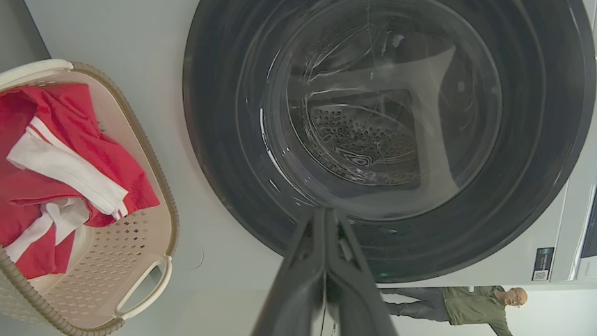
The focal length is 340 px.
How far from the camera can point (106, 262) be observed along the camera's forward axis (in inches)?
17.27

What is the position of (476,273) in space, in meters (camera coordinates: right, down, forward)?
(0.226, 0.136, 0.419)

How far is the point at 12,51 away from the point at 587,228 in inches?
25.50

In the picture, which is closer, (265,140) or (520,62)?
(520,62)

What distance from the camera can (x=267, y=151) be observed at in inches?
15.90

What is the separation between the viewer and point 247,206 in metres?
0.412

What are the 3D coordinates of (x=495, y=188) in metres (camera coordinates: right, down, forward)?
(0.204, 0.023, 0.340)

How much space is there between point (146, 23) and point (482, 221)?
1.292 ft

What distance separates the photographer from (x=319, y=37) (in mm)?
341

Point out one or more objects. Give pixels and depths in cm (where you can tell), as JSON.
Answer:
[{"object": "door", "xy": [387, 98], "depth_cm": 36.6}, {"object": "person", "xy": [475, 306]}, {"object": "clothes", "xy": [57, 161], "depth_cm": 31.6}]

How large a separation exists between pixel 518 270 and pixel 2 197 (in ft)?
1.791

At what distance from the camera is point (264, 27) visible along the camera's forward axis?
1.086 feet

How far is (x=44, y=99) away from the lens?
31.1 cm

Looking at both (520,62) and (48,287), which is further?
(48,287)

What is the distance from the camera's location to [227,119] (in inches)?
15.06

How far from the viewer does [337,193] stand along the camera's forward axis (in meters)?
0.420
